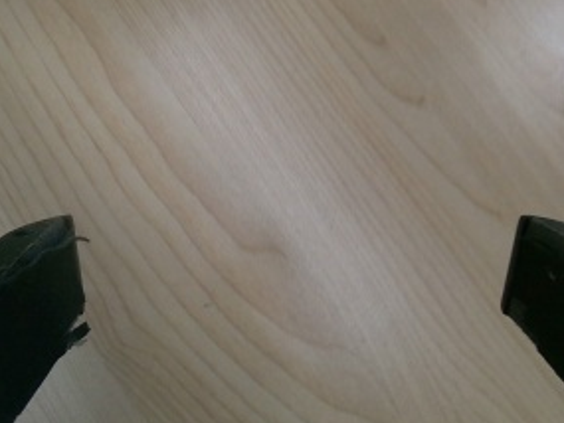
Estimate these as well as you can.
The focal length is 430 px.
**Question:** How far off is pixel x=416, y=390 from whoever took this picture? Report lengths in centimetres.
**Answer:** Approximately 19.6 centimetres

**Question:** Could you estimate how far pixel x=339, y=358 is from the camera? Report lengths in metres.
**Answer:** Approximately 0.189 metres

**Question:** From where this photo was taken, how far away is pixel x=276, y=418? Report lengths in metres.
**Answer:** Approximately 0.182 metres

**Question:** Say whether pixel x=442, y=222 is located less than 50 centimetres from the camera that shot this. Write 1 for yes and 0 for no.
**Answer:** 1

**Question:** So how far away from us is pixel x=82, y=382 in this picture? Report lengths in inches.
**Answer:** Approximately 6.5 inches

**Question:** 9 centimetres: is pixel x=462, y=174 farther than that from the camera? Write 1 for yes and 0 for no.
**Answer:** 1

